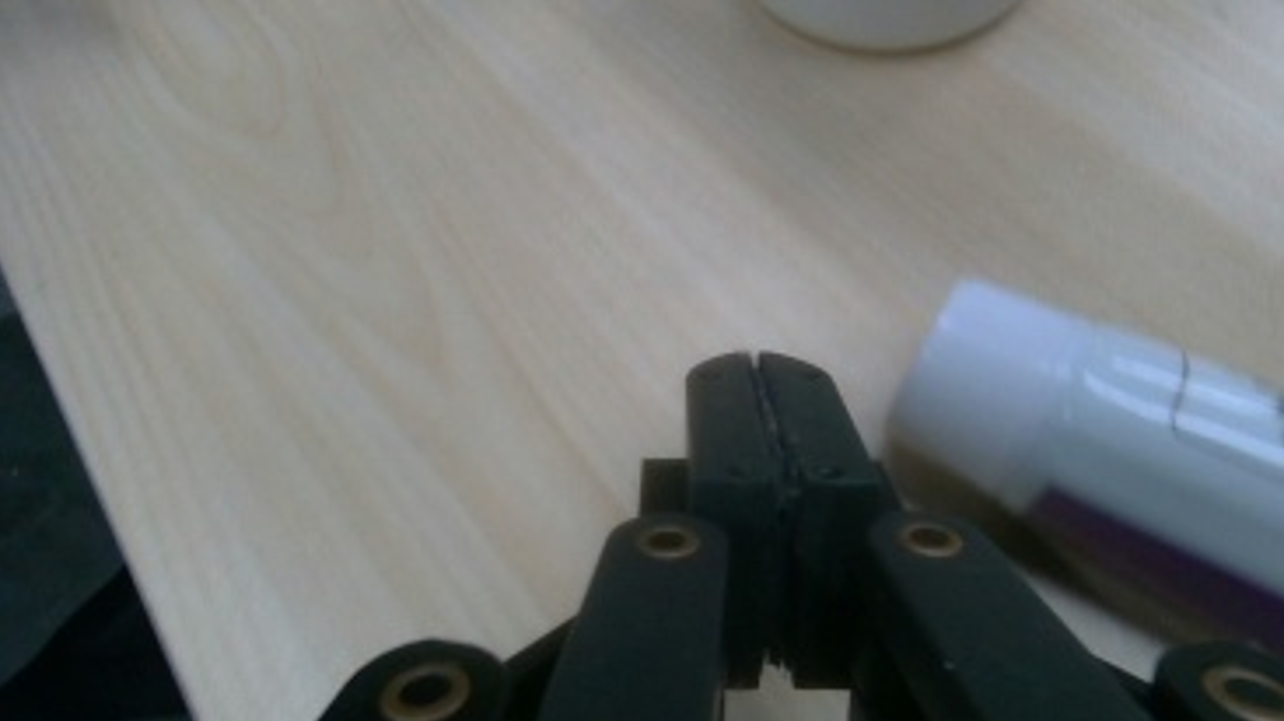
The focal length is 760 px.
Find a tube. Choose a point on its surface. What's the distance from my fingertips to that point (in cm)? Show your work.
Where the fingertips would meet: at (740, 422), depth: about 11.2 cm
Tube: at (1219, 488), depth: about 9.6 cm
Forward = object depth - fingertip depth = 9.6 - 11.2 = -1.6 cm
Right of the fingertips: about 5.9 cm
Down from the fingertips: about 0.7 cm
Distance = sqrt(forward^2 + right^2 + down^2) = sqrt((-1.6)^2 + 5.9^2 + 0.7^2) = 6.2 cm
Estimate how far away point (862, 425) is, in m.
0.127
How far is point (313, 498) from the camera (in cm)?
13.2
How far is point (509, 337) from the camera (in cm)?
14.2
